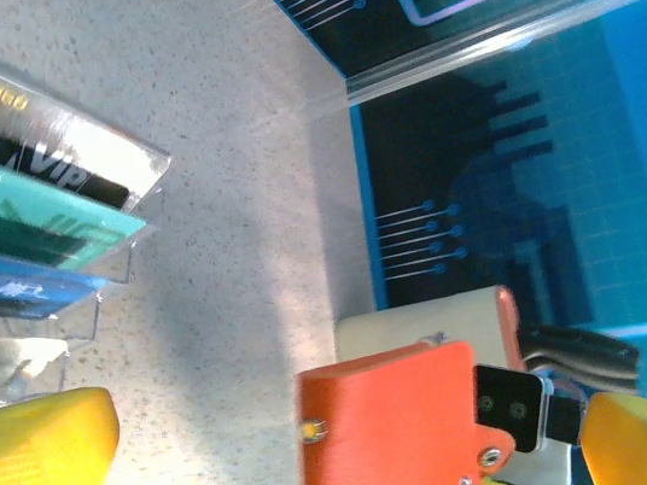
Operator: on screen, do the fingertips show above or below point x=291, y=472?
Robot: above
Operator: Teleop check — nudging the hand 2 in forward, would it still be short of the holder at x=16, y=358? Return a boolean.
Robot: true
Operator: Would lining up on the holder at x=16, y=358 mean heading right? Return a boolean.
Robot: false
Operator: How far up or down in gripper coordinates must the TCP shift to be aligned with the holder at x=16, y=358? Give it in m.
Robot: down: 0.074 m
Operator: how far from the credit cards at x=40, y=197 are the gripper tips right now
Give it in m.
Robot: 0.161 m
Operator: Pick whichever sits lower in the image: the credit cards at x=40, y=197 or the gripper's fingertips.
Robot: the gripper's fingertips
